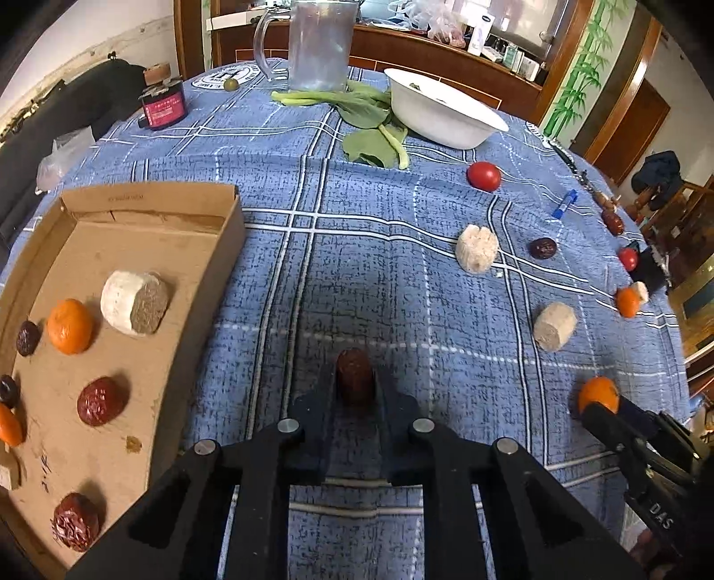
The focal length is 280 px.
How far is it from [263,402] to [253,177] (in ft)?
0.531

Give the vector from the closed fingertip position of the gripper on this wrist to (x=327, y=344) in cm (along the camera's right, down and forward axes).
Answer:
(-1.4, -1.3, 0.5)

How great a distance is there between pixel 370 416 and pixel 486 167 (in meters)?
0.231

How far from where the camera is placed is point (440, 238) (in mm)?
186

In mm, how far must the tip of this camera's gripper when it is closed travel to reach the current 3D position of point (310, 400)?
42

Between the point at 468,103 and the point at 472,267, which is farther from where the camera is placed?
the point at 468,103

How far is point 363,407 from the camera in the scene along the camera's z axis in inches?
4.71

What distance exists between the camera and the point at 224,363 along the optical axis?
122mm

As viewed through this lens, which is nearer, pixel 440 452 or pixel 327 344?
pixel 440 452

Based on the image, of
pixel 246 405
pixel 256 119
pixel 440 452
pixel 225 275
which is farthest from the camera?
pixel 256 119

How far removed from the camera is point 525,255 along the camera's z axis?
19.4cm

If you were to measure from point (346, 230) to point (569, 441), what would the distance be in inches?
8.18

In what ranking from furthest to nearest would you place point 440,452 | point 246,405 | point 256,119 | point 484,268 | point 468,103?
point 468,103 → point 256,119 → point 484,268 → point 246,405 → point 440,452

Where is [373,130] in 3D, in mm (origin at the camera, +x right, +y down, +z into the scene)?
(18, -176, 245)

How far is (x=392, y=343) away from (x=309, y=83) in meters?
0.327

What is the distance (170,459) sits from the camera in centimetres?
8.4

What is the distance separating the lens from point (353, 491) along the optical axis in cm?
10.2

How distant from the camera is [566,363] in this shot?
0.149 m

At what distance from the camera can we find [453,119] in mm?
209

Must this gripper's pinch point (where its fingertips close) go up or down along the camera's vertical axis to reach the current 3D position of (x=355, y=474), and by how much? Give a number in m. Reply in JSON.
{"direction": "down", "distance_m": 0.044}

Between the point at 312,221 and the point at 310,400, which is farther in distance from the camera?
the point at 312,221

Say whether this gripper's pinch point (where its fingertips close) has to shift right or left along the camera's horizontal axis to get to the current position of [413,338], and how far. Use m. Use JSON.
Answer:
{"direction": "right", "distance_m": 0.031}

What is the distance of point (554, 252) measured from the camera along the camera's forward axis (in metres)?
0.189

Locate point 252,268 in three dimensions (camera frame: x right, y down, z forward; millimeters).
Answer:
(-60, -18, 151)

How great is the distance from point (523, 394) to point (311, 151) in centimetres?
23.8

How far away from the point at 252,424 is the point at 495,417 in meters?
0.125

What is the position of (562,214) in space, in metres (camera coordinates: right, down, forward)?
(0.241, -0.100, 0.241)
